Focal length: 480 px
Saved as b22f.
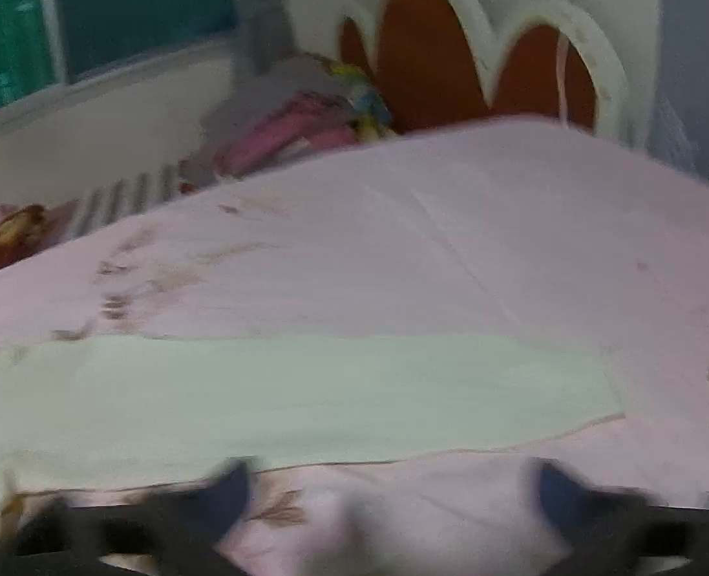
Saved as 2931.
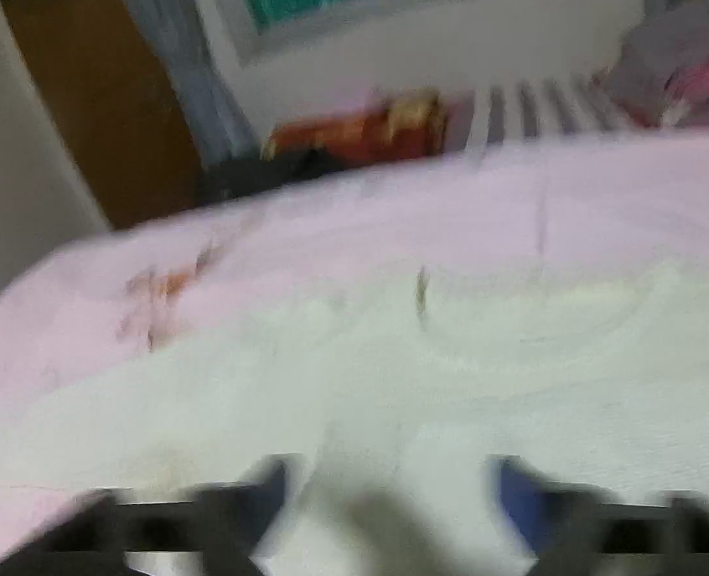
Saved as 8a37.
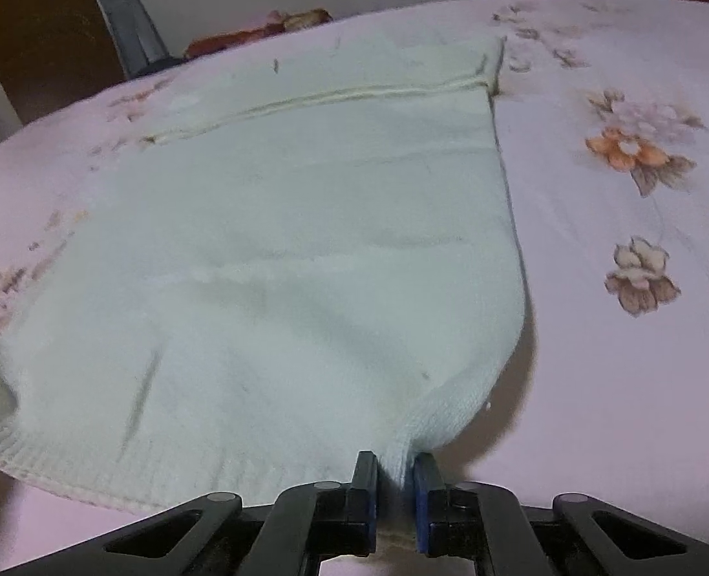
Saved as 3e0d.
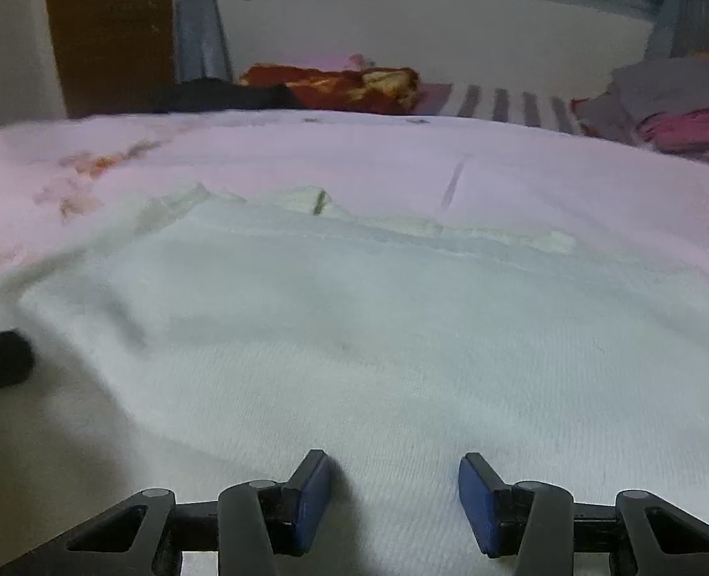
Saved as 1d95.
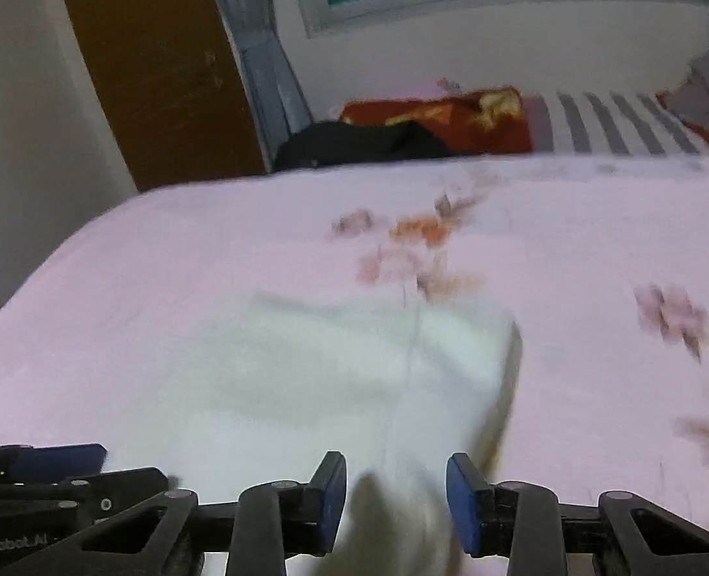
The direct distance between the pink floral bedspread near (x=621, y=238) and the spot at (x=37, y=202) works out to 95 inches.
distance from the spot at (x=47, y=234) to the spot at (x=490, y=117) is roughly 81 inches
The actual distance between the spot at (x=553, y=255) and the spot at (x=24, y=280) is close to 91 inches.
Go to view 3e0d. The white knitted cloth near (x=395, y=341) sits 8 inches from the camera.
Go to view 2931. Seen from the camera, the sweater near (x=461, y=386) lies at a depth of 9 inches.
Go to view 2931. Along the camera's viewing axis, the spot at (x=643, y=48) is 44 inches out.
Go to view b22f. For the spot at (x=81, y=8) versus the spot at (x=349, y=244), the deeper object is the spot at (x=81, y=8).
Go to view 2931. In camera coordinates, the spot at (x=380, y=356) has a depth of 10 inches.
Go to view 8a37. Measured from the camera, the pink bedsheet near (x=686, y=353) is 7 inches away.
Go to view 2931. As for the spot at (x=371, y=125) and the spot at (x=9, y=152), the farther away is the spot at (x=9, y=152).
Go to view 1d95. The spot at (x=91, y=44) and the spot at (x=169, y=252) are 88 inches apart.
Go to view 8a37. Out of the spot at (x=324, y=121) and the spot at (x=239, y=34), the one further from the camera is the spot at (x=239, y=34).
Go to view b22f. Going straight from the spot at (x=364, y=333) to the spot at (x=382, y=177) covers 11 inches.
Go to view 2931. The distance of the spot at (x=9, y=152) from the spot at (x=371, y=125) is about 80 inches.
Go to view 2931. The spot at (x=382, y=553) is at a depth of 7 inches.
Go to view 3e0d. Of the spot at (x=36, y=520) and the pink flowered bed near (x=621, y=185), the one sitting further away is the pink flowered bed near (x=621, y=185).
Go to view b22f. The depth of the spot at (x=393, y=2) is 50 inches.
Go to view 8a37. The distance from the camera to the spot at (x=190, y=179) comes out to 16 inches.
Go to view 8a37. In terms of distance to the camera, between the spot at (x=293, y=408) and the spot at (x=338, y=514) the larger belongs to the spot at (x=293, y=408).
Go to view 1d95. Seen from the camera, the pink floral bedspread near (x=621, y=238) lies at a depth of 11 inches.
